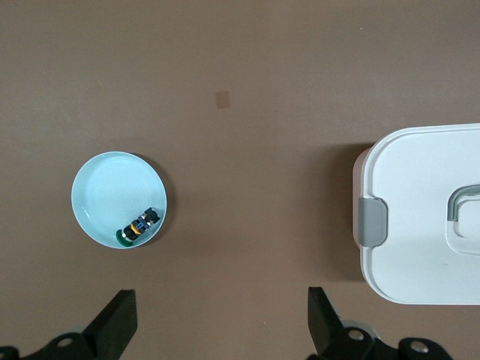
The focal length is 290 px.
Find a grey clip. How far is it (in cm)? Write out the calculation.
Location: (373, 222)
Edge pixels: (372, 197), (372, 247)
Span in pixels = 247 - 197 = 50 px
True span ~ 6.6 cm
Depth = focal length * true span / span in pixels = 290 * 6.6 / 50 = 38.3 cm
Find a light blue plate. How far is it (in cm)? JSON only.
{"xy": [105, 191], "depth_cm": 55.8}
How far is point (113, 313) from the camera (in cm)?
12.4
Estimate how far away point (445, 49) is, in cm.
47.9
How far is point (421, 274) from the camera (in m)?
0.379
